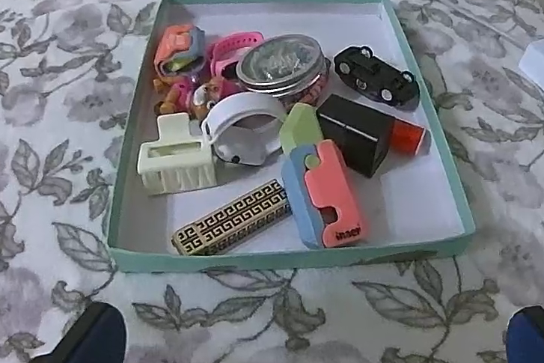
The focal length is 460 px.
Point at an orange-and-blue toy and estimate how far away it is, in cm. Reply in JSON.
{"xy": [326, 213], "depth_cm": 29.0}
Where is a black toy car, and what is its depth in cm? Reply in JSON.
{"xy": [355, 64], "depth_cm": 37.9}
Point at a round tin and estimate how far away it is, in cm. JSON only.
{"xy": [289, 68], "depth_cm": 35.4}
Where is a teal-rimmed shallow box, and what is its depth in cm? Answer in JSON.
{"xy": [414, 206], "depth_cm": 32.5}
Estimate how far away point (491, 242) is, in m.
0.313
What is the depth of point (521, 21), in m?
0.512
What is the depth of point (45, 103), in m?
0.367
